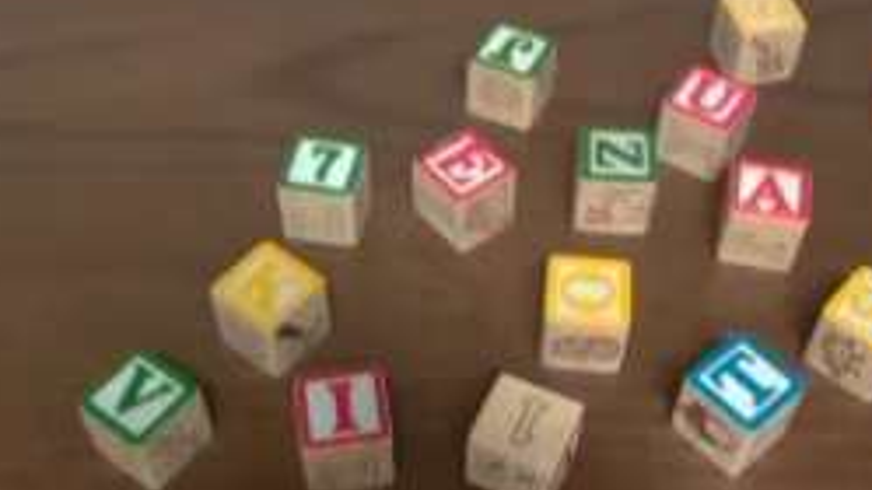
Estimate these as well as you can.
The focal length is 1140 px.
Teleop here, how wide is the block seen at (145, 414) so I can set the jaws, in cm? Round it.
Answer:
4 cm
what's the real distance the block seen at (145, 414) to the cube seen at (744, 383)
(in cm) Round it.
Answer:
20 cm
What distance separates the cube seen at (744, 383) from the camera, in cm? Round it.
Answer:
38 cm
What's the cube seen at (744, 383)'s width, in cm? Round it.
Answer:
3 cm
